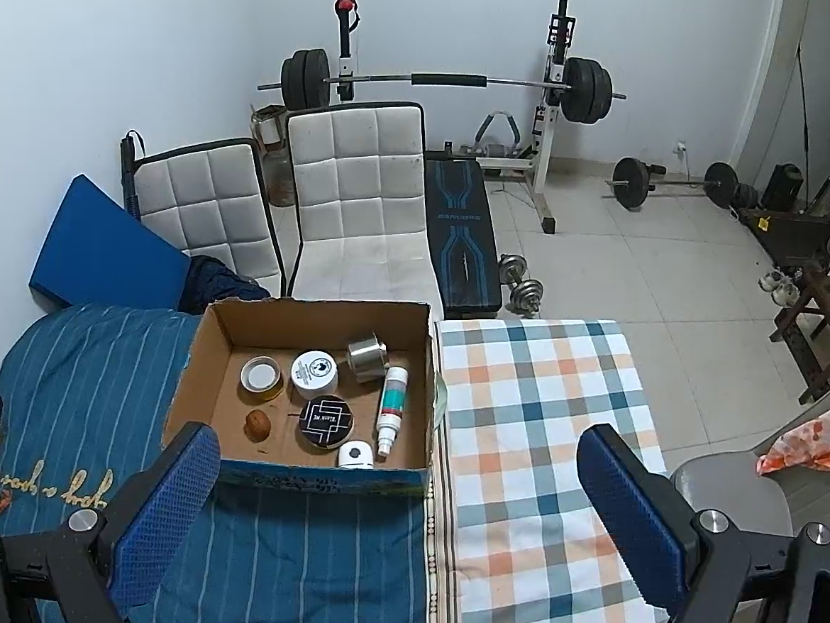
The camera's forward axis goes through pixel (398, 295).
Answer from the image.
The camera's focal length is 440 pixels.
> Determine the 3D coordinates of the brown ball in the camera frame, defined as x right, y forward, z up, and express them in mm.
(-194, 573, -170)
> Can you work out the 3D position of the white spray bottle relative to the camera? Please use x right, y forward, z up and give the numbers in mm.
(-6, 583, -147)
> Determine the 3D coordinates of the white lid in the camera frame, defined as x right, y forward, z up, and express them in mm.
(-205, 633, -109)
